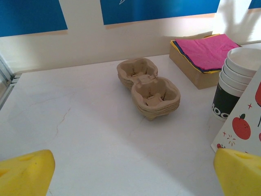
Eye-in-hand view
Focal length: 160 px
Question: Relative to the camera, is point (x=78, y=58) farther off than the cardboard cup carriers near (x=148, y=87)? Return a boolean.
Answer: true

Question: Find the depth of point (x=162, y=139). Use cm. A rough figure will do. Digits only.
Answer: 36

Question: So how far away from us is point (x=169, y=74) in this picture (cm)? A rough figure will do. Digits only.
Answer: 54

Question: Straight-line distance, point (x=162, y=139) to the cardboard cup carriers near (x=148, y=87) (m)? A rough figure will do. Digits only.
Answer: 0.13

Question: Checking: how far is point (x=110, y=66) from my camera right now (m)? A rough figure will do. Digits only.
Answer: 0.60

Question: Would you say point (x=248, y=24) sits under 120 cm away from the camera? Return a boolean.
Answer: true

